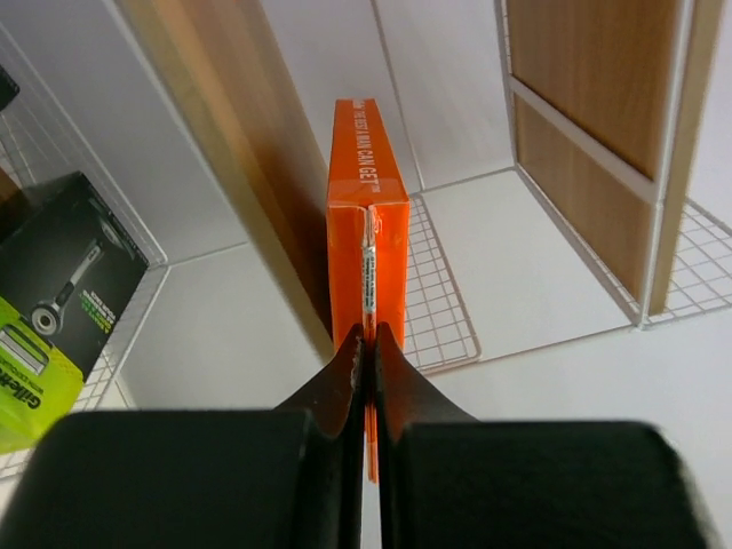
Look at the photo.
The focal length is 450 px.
- Please report the distance between the lens and the surface at (554, 402). Give it in meters.
- 0.500 metres
- How far does the camera sit from the surface at (477, 197)? Give it in meters.
- 0.410 metres
- Can you tell how far the surface at (512, 73) is from the camera? Give it in meters.
- 0.319 metres
- What depth does the camera see the surface at (311, 372) at? Give it in meters.
- 0.487 metres
- The surface at (397, 289) further away than the surface at (86, 108)?
- nope
- Check: the surface at (119, 311) nearer than 0.72 metres to camera?
- yep
- How much is the distance from the surface at (86, 108) to the surface at (119, 311)? Give it in meters.
- 0.162 metres
